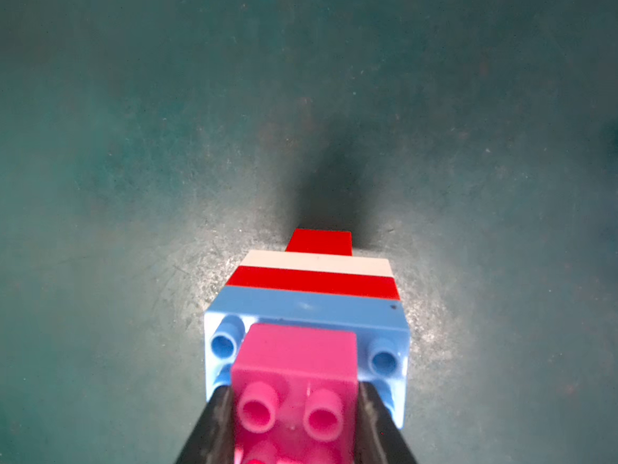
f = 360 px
- How far away from the viewer does the spot at pixel [24, 262] sit? I need it in cm. Reply in plain English.
- It's roughly 22.2 cm from the lens.
- How far do you reckon the spot at pixel [91, 337] is from the spot at pixel [33, 334]? I need it in cm. Reply in plain English.
- roughly 4.4 cm
- depth of the spot at pixel [33, 334]
I need it in cm. Reply in plain English.
- Estimated at 23.5 cm.
- Does the spot at pixel [497, 47] appear closer to the camera than the spot at pixel [91, 337] in this picture? (yes/no)
- yes
- Let me check the distance from the spot at pixel [497, 47] to the spot at pixel [370, 217]. I need it in cm. Reply in plain English.
- approx 9.9 cm
- dist the spot at pixel [167, 427] to the spot at pixel [24, 262]? I need it in cm. Reply in plain English.
- Looks like 14.1 cm.
